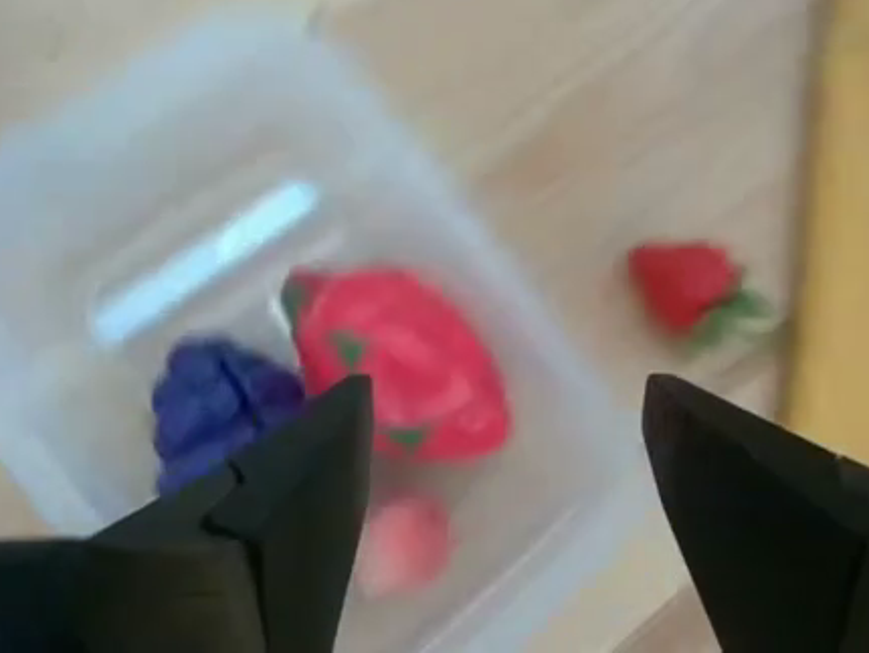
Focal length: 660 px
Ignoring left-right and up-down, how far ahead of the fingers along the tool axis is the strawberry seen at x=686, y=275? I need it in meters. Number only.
0.108
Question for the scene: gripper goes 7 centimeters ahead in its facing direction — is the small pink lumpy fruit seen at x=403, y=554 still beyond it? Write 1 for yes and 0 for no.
0
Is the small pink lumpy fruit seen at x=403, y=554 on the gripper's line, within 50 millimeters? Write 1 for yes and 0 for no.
0
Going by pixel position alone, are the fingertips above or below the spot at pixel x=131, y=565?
above
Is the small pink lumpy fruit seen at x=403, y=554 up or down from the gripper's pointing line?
down
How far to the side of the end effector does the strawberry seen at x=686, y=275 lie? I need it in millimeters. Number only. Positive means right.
65
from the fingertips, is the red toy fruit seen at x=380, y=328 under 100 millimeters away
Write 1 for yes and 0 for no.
1
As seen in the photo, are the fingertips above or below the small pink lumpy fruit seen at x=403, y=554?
above
